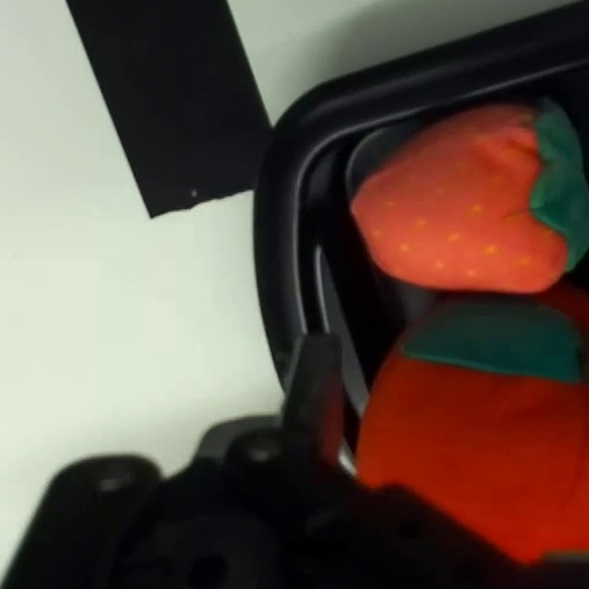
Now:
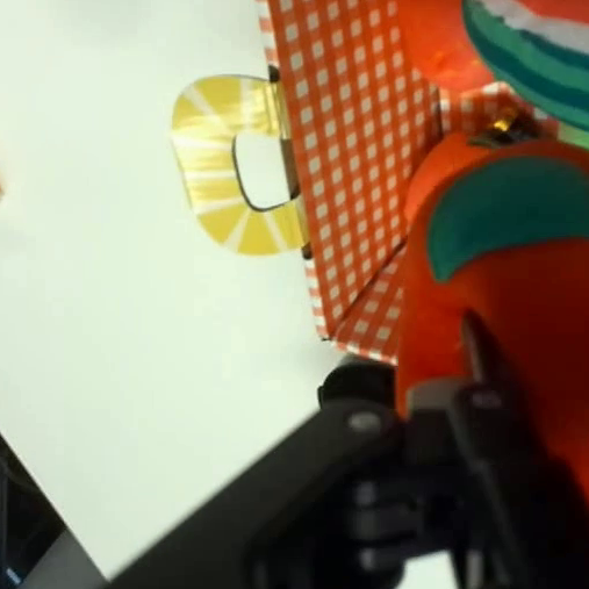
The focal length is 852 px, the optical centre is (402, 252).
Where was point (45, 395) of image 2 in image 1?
out of view
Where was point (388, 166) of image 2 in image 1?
out of view
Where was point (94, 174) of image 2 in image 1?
out of view
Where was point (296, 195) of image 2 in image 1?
out of view
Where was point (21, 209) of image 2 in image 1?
out of view
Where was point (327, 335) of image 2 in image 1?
out of view
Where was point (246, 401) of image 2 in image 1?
out of view
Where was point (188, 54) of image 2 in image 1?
out of view
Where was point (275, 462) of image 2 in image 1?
on the gripper
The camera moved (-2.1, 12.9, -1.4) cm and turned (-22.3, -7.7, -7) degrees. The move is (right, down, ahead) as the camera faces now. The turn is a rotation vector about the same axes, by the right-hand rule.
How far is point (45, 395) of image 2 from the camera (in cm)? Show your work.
In image 1: out of view, so can't triangulate
Depth by eye ≈ 76.9 cm
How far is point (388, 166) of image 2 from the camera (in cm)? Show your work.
In image 1: out of view, so can't triangulate
Depth by eye ≈ 36.3 cm
